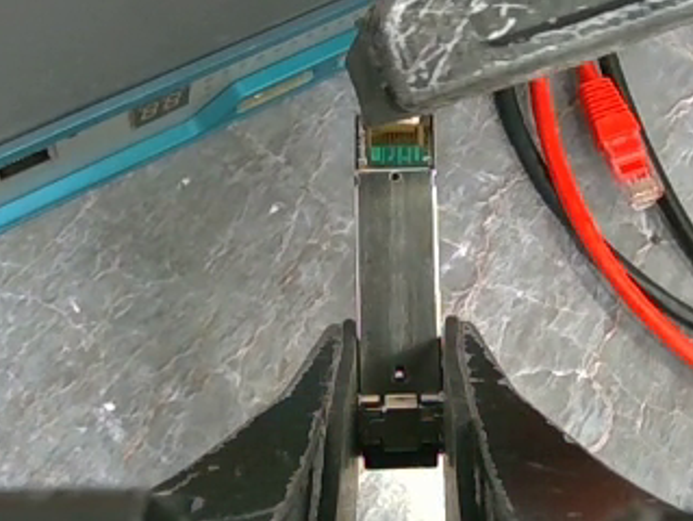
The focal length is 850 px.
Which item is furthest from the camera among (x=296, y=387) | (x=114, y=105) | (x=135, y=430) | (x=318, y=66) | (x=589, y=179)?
(x=589, y=179)

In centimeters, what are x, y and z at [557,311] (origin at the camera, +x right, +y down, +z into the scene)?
(6.5, 1.6, 25.7)

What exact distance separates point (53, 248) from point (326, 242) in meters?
0.074

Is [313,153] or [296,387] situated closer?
[296,387]

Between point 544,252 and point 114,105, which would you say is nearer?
point 114,105

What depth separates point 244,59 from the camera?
21.9 centimetres

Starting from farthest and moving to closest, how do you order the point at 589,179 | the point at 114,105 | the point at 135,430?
the point at 589,179 → the point at 135,430 → the point at 114,105

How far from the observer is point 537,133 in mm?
260

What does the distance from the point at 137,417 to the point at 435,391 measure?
0.371 ft

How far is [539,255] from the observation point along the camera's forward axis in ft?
0.856

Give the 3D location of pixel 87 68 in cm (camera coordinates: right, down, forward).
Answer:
(-5.9, -4.4, 20.0)

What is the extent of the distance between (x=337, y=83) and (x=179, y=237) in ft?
0.222

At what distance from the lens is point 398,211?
0.460ft

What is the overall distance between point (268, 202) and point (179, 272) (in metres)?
0.032

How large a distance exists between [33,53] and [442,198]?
120mm

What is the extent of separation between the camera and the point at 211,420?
22.9 cm

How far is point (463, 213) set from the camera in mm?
259

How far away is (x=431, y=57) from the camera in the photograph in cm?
10.1

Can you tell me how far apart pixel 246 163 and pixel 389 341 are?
4.79 inches

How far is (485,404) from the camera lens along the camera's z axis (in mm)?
102

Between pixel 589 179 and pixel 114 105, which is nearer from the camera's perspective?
pixel 114 105

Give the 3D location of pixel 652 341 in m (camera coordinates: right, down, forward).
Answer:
(0.096, 0.026, 0.262)

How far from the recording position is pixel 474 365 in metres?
0.118
